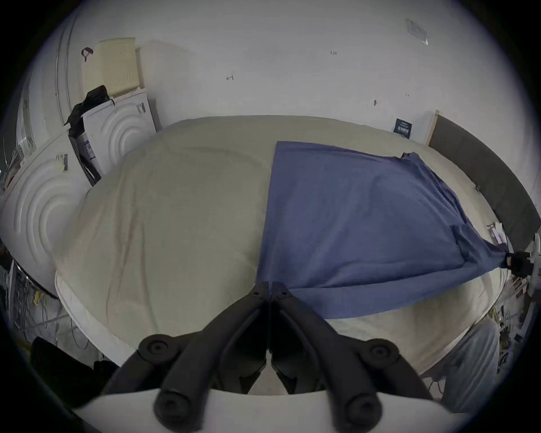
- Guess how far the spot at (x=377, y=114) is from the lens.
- I'd say 80.1 cm.
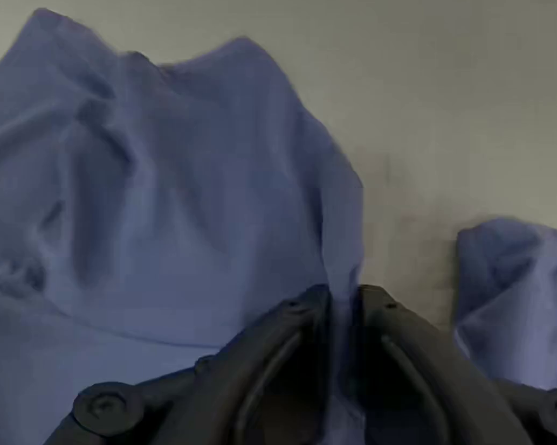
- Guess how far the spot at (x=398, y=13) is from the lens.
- I'd say 22.1 cm.
